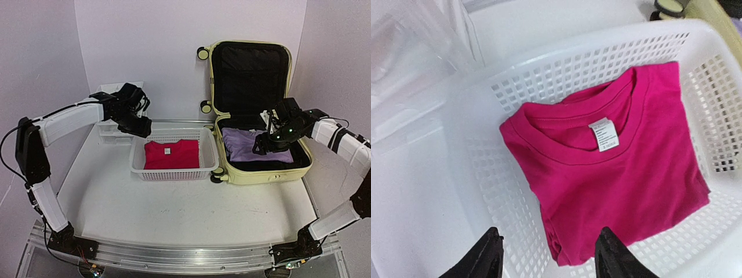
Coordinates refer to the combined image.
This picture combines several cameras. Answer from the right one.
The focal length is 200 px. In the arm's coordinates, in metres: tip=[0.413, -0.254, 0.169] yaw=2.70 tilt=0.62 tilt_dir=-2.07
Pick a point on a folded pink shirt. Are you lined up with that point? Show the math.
Folded pink shirt: at (614, 168)
Going straight down, the gripper lands at: (546, 202)
Offset right in the image ≈ 0.080 m
Offset up in the image ≈ 0.037 m
Image right, in the arm's axes = (cos(yaw), sin(yaw)) = (cos(2.70), sin(2.70)) = (-0.904, 0.427)
Image up, in the arm's axes = (-sin(yaw), cos(yaw)) = (-0.427, -0.904)
Move = offset right · image right + offset up · image up = 0.080 · (-0.904, 0.427) + 0.037 · (-0.427, -0.904) = (-0.088, 0.001) m
Target = tip + move = (0.413, -0.254) + (-0.088, 0.001) = (0.325, -0.253) m
Length of the move = √((-0.088)² + 0.001²) = 0.088 m
Lined up (within 0.02 m)? 0.088 ≥ 0.02, so no
